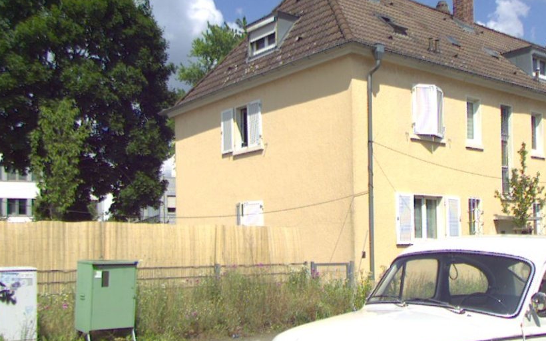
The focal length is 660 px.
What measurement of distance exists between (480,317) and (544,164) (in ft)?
61.5

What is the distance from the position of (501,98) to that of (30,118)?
1721 centimetres

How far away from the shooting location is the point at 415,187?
1794 cm

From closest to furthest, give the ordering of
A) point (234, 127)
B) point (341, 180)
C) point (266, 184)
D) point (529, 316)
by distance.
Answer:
point (529, 316) < point (341, 180) < point (266, 184) < point (234, 127)

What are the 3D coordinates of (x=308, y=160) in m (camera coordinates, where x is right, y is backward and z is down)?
(0.96, -17.96, -0.24)

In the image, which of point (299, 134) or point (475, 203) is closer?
point (299, 134)

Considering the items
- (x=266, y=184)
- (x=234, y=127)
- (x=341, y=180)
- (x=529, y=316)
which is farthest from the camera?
(x=234, y=127)

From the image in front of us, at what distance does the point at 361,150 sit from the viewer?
1678cm

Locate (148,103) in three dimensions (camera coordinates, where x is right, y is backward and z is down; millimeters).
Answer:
(-5511, -29583, -2820)

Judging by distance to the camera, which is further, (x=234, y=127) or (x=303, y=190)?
(x=234, y=127)

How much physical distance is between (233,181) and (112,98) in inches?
338

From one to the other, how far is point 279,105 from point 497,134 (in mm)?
6816

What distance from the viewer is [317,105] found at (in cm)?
1780

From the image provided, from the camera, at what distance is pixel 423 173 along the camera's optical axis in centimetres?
1818

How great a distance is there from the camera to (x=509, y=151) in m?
21.1

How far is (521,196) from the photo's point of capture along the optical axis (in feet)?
58.8

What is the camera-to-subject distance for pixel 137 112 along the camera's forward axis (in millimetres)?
32730

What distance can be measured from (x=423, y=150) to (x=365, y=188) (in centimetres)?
256

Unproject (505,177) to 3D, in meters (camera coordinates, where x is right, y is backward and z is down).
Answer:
(7.14, -20.51, 0.24)

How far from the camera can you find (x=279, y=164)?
1891 centimetres

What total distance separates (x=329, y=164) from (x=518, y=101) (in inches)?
305

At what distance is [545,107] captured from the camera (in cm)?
2230

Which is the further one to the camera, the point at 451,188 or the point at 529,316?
the point at 451,188
